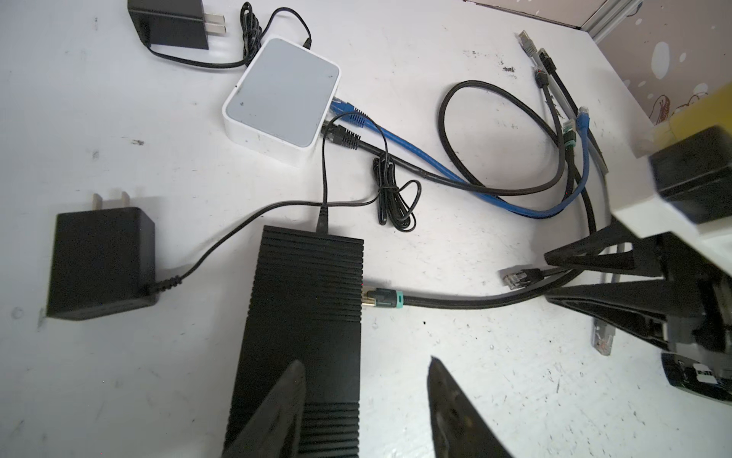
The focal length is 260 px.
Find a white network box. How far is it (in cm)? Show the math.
Position in the image: (283, 92)
Endpoints: (238, 82), (324, 117)
Size in the image = √((324 - 238)² + (117 - 82)²) = 93 px
Physical size ≈ 7.0 cm
Distance = focal length × physical size / size in the image = 260 × 7.0 / 93 = 19.6 cm
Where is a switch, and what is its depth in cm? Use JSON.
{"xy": [305, 297], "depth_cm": 15.2}
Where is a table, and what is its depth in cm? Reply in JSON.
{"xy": [465, 351], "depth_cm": 19.9}
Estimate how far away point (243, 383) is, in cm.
12.7
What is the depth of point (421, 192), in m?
0.245
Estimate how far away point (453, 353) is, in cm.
19.5
